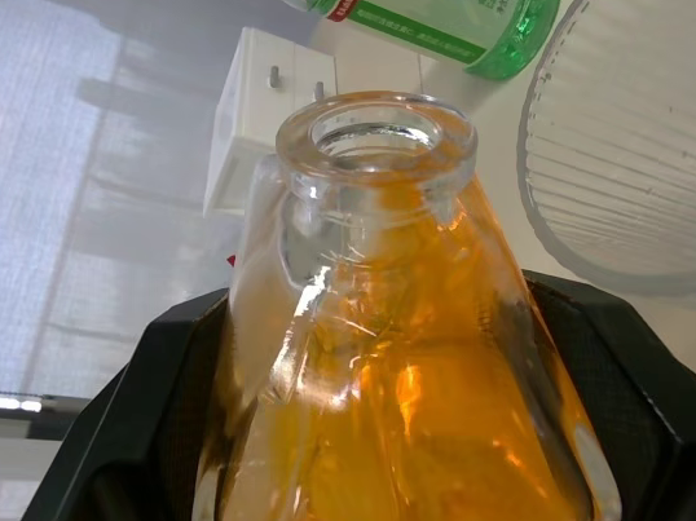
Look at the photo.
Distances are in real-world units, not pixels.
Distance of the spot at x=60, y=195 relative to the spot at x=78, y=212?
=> around 3.6 centimeters
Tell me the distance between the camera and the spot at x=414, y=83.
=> around 36.1 centimeters
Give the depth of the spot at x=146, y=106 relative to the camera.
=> around 82.7 centimeters
